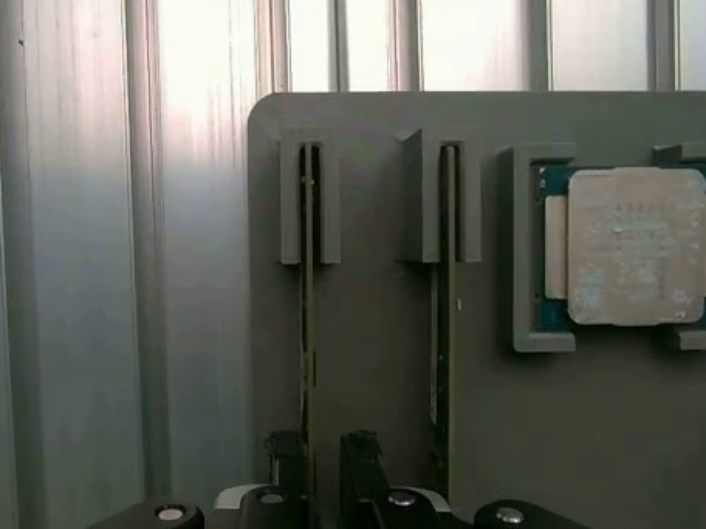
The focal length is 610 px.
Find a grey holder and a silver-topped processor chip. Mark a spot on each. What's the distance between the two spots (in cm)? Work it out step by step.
Grey holder: at (372, 396), depth ≈ 18.0 cm
Silver-topped processor chip: at (632, 243), depth ≈ 16.6 cm
Difference across the image ≈ 8.2 cm
Depth difference = 18.0 − 16.6 = 1.4 cm
Total distance = √(difference across the image² + depth difference²) = √(8.2² + 1.4²) = 8.3 cm
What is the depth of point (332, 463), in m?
0.180
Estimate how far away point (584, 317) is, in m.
0.167
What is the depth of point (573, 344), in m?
0.169
